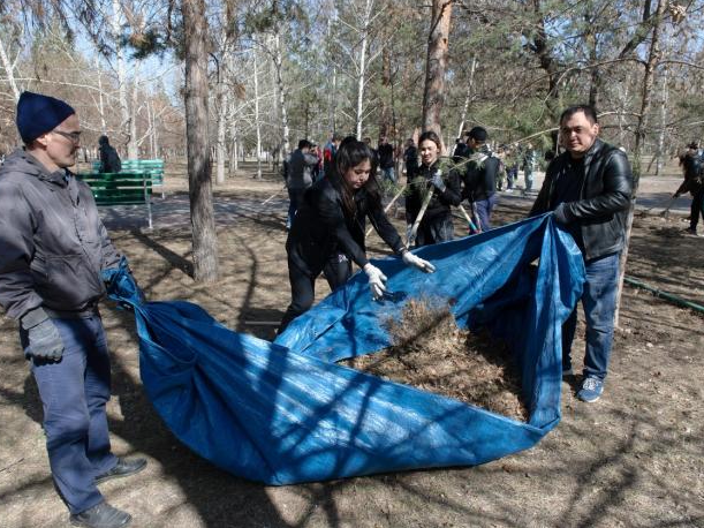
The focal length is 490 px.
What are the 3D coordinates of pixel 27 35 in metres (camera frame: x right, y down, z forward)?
(-3.18, -2.23, 4.72)

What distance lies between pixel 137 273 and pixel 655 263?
6.36 meters

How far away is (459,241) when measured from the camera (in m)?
3.10

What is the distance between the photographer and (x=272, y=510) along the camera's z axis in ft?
6.65

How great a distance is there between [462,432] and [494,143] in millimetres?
3730

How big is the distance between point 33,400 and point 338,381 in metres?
2.10

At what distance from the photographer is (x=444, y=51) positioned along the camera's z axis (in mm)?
7049

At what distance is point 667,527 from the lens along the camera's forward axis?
1.98 metres

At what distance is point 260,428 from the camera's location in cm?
204

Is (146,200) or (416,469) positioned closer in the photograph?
(416,469)

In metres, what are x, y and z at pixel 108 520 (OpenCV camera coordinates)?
(-0.95, 1.00, 1.90)

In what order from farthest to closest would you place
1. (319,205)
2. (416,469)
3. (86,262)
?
(319,205) → (416,469) → (86,262)

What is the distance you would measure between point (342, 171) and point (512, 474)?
1.72 metres

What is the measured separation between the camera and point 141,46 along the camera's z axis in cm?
523

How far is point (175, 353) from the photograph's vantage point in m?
2.17

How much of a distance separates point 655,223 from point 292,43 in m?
7.70

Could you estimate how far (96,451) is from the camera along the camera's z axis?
216 centimetres

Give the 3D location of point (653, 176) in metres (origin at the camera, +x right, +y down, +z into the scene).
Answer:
(14.96, -4.31, 25.02)

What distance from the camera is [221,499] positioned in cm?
208

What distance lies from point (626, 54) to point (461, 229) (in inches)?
192

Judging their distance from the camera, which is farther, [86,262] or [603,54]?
[603,54]

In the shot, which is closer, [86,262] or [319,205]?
[86,262]

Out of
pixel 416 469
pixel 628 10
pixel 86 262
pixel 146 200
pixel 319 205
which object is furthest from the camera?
pixel 146 200
